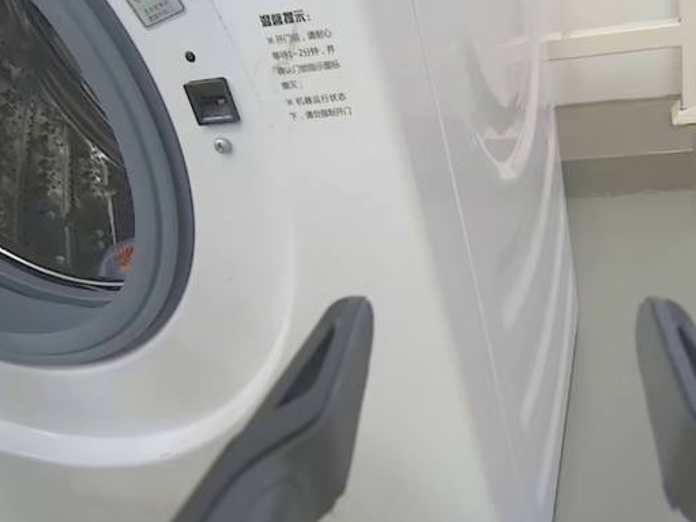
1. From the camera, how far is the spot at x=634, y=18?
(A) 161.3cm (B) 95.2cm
(B) 95.2cm
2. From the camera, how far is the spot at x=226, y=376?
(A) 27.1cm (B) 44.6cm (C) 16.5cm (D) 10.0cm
(B) 44.6cm
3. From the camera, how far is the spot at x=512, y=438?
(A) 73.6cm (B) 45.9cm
(B) 45.9cm
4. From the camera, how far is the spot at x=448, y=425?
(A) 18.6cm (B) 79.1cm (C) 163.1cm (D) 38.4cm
(D) 38.4cm
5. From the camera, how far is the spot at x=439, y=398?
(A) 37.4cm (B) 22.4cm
(A) 37.4cm
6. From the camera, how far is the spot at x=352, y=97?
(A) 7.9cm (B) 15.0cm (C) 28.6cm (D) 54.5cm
(C) 28.6cm
